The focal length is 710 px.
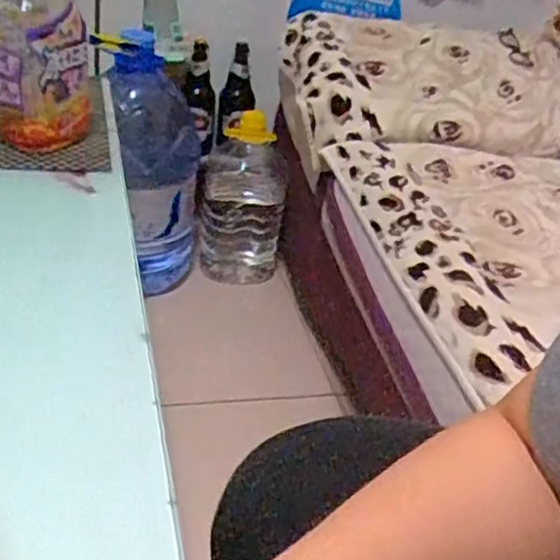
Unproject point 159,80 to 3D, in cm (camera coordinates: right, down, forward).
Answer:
(-21.4, -35.4, 125.0)

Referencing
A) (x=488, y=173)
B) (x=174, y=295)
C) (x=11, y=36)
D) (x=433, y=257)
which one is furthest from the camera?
(x=174, y=295)

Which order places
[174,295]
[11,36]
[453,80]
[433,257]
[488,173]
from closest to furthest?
[11,36] < [433,257] < [488,173] < [453,80] < [174,295]

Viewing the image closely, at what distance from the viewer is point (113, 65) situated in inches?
44.37

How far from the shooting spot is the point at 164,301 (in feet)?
4.58

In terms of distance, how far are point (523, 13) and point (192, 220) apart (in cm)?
77.8

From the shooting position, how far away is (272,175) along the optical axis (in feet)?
4.42

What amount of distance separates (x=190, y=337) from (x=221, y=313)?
3.25 inches

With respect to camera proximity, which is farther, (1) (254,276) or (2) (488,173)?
(1) (254,276)

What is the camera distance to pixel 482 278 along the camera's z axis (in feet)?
2.63

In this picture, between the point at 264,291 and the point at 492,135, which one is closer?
the point at 492,135

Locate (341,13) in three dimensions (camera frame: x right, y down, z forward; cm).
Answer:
(11.6, -50.2, 133.7)

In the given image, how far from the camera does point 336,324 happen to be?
1.26m

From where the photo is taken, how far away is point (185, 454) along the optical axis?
1150 mm

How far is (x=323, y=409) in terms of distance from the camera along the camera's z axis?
1.21m

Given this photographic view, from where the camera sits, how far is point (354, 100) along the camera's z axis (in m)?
1.12

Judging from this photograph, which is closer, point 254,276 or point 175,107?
point 175,107

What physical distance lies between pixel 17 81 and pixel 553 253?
680mm

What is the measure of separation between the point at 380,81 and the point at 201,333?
24.97 inches

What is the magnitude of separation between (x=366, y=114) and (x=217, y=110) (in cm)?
45.9

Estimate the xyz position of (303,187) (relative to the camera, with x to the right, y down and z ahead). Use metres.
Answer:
(0.045, -0.175, 1.347)

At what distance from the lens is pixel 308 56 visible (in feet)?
3.93

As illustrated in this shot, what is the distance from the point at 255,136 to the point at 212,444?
0.56 metres
